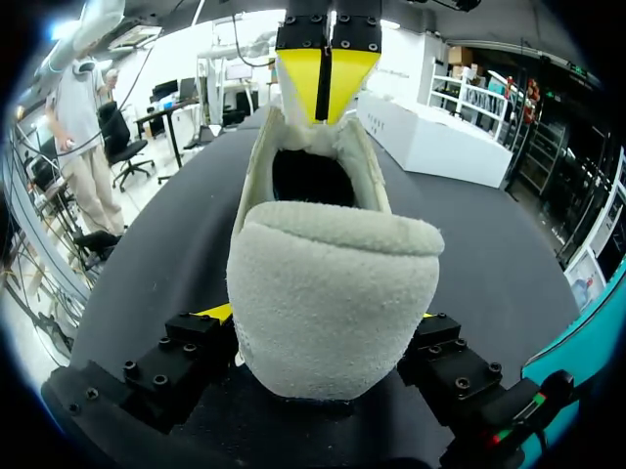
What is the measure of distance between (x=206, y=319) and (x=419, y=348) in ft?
0.289

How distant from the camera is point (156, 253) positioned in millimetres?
163

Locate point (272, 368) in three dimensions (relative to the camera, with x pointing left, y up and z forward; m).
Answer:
(0.016, -0.052, 0.064)

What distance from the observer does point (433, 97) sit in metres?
3.288

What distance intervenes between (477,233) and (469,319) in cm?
14.1

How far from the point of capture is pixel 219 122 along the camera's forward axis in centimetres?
167.9

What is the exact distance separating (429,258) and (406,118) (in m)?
0.335

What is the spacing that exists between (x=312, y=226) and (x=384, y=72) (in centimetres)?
442.5

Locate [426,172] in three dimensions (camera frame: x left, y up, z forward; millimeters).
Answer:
(-202, 105, 324)

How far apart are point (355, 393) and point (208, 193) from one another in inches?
10.26

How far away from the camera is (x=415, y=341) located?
0.068 metres

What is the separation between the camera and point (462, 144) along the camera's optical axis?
278mm

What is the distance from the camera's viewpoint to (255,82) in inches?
125.30

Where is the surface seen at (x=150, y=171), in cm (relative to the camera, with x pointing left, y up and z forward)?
(204.7, 73.4, 190.3)

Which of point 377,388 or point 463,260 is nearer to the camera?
point 377,388

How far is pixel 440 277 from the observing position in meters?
0.163

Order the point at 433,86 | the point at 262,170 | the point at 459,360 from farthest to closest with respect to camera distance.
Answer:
the point at 433,86, the point at 262,170, the point at 459,360

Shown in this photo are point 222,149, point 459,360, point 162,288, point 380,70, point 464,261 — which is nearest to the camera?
point 459,360

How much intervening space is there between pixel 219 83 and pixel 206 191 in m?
2.027

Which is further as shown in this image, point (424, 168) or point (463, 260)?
point (424, 168)

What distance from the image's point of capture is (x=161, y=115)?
1.168 m

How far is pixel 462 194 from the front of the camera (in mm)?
285

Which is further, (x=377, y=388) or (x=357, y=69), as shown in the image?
(x=377, y=388)
